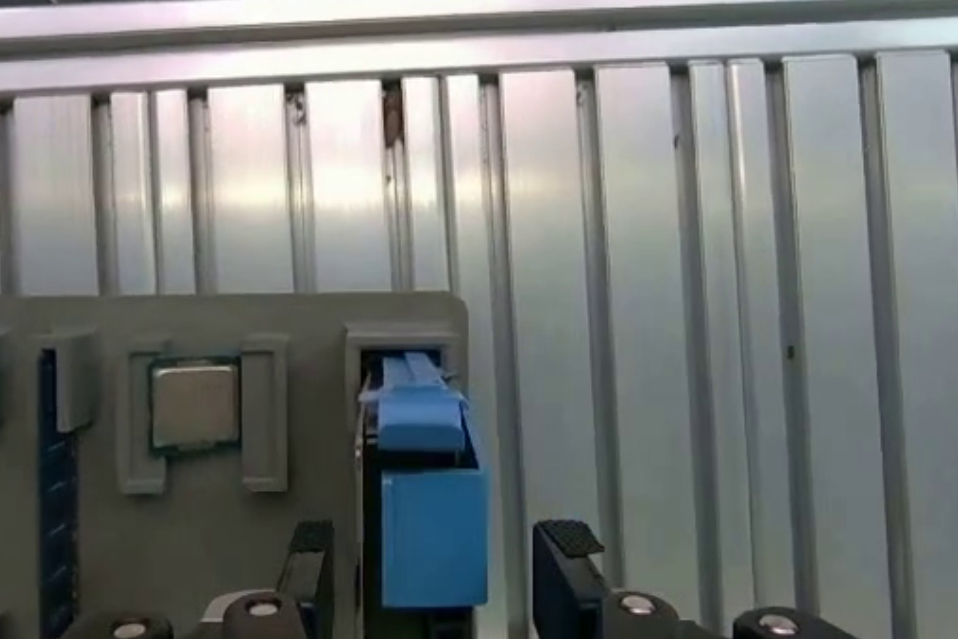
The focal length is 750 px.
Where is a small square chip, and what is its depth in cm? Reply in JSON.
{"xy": [193, 407], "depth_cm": 28.6}
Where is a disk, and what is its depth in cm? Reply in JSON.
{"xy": [424, 530], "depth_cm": 14.6}
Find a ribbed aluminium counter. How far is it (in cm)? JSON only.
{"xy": [696, 367], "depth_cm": 31.0}
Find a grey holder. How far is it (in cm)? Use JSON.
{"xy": [16, 541], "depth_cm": 29.2}
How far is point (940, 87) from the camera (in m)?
0.312
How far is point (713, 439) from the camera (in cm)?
30.8
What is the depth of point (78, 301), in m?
0.297
